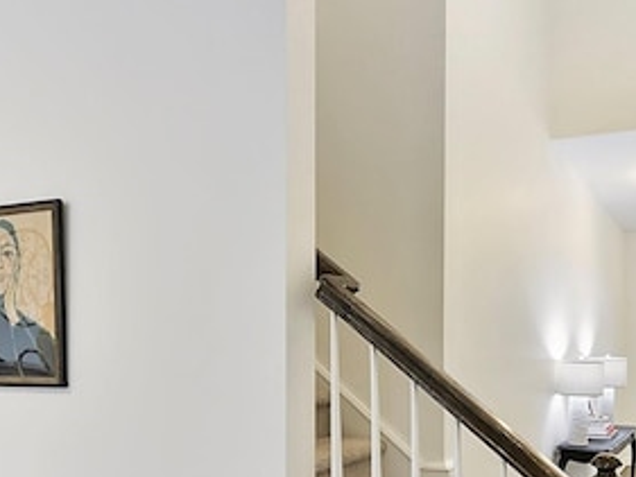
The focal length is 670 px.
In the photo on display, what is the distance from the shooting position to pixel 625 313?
22.3 ft

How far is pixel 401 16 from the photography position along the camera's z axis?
2857mm

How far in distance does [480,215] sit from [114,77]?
62.0 inches

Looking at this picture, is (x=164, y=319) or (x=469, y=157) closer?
(x=164, y=319)

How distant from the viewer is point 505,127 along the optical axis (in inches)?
135

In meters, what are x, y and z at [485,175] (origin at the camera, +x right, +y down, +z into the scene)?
(0.77, -0.28, 3.07)

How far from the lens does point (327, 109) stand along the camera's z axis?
2997 mm

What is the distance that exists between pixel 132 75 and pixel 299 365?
0.93 metres

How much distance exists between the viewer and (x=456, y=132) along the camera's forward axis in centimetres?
277

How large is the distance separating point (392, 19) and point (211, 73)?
1.21 meters

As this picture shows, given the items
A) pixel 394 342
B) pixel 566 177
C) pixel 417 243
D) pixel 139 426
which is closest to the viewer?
pixel 394 342

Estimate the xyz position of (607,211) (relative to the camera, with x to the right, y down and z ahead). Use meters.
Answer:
(2.69, -0.27, 5.96)

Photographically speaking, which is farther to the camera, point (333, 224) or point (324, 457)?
point (333, 224)

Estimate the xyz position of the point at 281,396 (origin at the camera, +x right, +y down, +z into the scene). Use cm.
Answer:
(-8, 39, 166)

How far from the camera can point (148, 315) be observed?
6.34 feet

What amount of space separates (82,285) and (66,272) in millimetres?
67

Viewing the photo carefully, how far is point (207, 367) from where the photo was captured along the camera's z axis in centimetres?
180

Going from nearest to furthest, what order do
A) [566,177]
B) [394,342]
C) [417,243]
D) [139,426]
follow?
[394,342] < [139,426] < [417,243] < [566,177]

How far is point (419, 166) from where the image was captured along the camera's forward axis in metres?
2.71

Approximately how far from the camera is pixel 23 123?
2.28 m

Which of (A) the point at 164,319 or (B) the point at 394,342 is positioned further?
(A) the point at 164,319

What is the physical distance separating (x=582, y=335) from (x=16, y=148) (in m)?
4.09

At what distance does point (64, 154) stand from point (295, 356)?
0.95m
